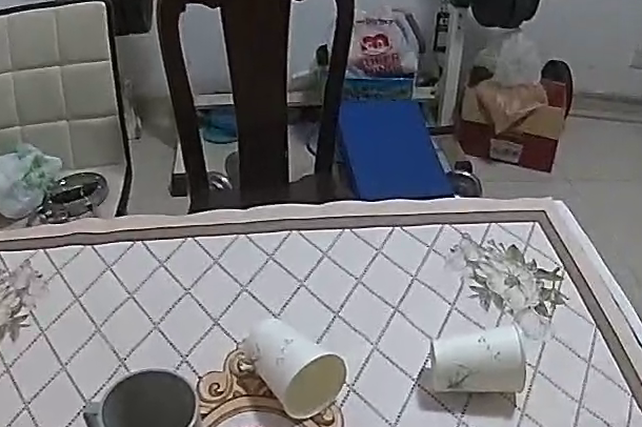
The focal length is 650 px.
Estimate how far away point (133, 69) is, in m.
2.350
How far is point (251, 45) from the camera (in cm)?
132.2
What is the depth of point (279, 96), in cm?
139.5
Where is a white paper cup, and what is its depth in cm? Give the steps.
Location: (307, 374)
Opposite edges: (268, 319), (328, 406)
Apparent size = √((328 − 268)² + (406 − 319)²) = 106 px
Real size ≈ 10.4 cm
Depth = focal length × real size / apparent size = 650 × 10.4 / 106 = 63.8 cm
